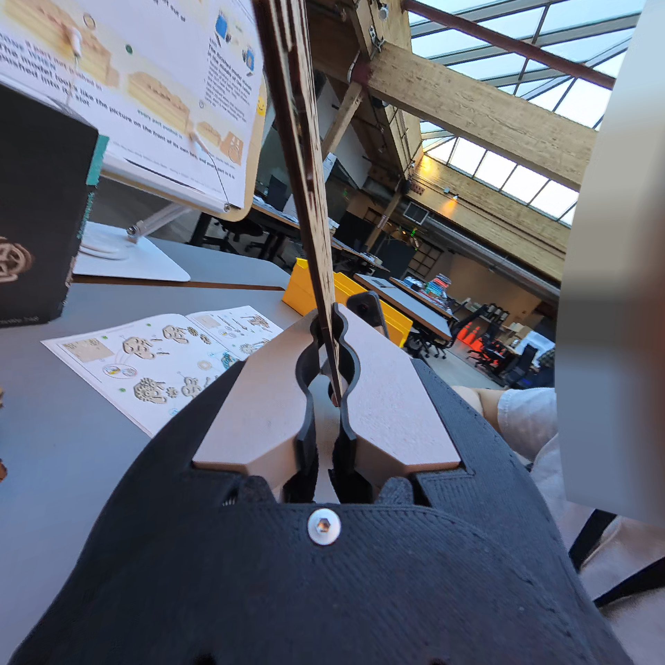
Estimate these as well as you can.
What distance separates the open instruction booklet @ (x=162, y=360) from the camera? Answer in a sentence.

From the viewpoint of this photo, the open instruction booklet @ (x=162, y=360) is 28.2cm away.

Quick one: depth of the dark model box @ (x=36, y=215)? Answer in a sentence.

The range from the camera to the dark model box @ (x=36, y=215) is 19.6cm.

camera to pixel (x=72, y=188) distance pls
Answer in a sentence.

From where the picture was taken, pixel (x=72, y=188) is about 20.4cm away.

Say whether pixel (x=322, y=329) is located less than 9cm from the camera that shot this.

nope

the depth at the stand @ (x=132, y=253)? Answer in a sentence.

Along the camera's viewing axis, the stand @ (x=132, y=253) is 43.3cm out.

How far off is pixel (x=663, y=552) from whoever took this picture? Answer in a sentence.

The distance from the camera to pixel (x=663, y=552) comes out to 23.7cm.

